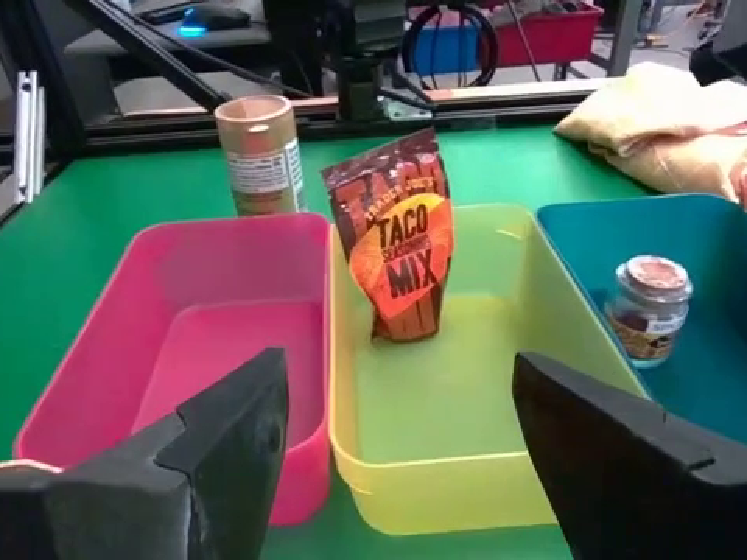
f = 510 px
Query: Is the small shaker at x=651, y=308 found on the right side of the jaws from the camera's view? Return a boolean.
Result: true
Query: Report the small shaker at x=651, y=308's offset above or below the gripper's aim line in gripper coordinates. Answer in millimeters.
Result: 50 millimeters down
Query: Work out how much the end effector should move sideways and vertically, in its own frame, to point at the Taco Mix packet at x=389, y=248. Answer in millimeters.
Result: 6 millimeters to the right and 23 millimeters down
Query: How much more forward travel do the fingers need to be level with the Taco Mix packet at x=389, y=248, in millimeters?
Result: 169 millimeters
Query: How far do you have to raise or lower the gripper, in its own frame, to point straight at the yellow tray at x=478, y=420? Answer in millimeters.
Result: 107 millimeters down
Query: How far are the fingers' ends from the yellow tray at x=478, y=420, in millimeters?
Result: 176 millimeters
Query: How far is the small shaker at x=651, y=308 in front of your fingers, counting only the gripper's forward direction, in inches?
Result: 5.8 inches
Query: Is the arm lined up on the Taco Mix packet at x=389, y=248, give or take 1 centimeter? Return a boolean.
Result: false
